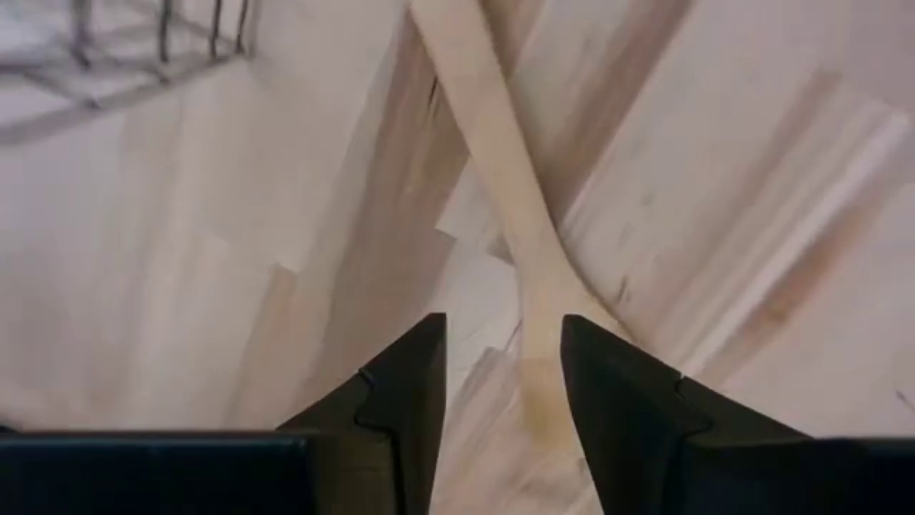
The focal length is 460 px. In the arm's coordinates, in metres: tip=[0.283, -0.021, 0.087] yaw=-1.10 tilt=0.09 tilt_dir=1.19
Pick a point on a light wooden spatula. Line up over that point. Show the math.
Light wooden spatula: pixel (452, 26)
Spot straight below the gripper: (498, 247)
Offset right in the picture ≈ -0.018 m
Offset up in the picture ≈ 0.084 m
Picture right, in the arm's axes = (cos(yaw), sin(yaw)) = (cos(-1.10), sin(-1.10)) = (0.454, -0.891)
Picture up, in the arm's axes = (-sin(yaw), cos(yaw)) = (0.891, 0.454)
Move = offset right × picture right + offset up × picture up = -0.018 × (0.454, -0.891) + 0.084 × (0.891, 0.454) = (0.067, 0.054) m
Target = tip + move = (0.283, -0.021) + (0.067, 0.054) = (0.350, 0.033) m
Distance to move = √(0.067² + 0.054²) = 0.086 m
Lined up already (within 0.02 m)? 0.086 ≥ 0.02, so no
